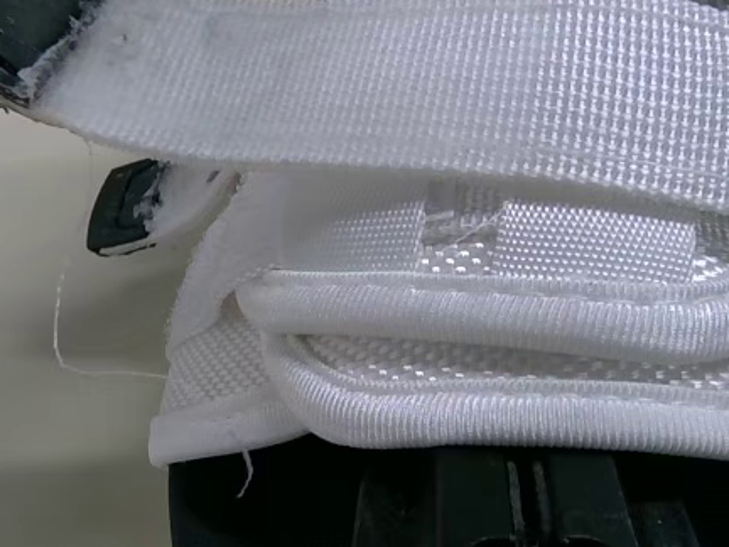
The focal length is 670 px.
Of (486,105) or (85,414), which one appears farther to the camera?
(85,414)

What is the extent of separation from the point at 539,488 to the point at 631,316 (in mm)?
19

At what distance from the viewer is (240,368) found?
0.084m

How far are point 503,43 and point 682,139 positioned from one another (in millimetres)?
22

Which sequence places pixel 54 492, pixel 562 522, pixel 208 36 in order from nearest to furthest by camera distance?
pixel 562 522 < pixel 208 36 < pixel 54 492

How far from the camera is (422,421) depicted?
0.064 m

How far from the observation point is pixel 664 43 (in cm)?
7.1

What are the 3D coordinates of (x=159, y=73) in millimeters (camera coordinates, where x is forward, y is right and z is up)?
(79, -23, 23)

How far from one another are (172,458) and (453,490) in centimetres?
4.5

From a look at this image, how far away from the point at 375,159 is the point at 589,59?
0.085 ft

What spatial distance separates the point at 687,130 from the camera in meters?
0.070

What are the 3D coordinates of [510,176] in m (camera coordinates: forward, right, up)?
(0.067, 0.015, 0.010)

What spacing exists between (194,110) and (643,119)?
5.0 cm

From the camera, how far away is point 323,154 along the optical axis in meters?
0.073

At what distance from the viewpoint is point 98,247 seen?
14.4 cm

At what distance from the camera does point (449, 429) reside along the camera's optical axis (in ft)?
0.209

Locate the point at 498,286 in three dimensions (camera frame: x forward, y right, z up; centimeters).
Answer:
(6.6, 1.3, -0.1)

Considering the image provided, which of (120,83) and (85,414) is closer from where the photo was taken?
(120,83)

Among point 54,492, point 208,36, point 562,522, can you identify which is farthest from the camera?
point 54,492

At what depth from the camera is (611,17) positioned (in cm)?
7.2

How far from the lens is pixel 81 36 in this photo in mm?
80
